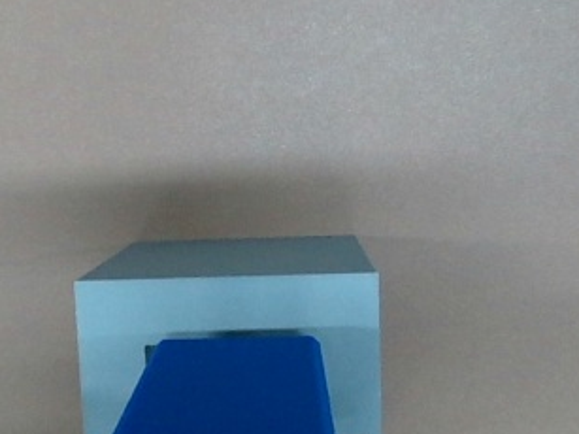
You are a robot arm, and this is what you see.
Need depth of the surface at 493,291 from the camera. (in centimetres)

29.4 cm

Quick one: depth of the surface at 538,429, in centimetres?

30.1 cm

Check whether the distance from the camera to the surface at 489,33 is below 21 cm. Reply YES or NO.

NO

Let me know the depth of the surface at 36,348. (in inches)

11.7 in

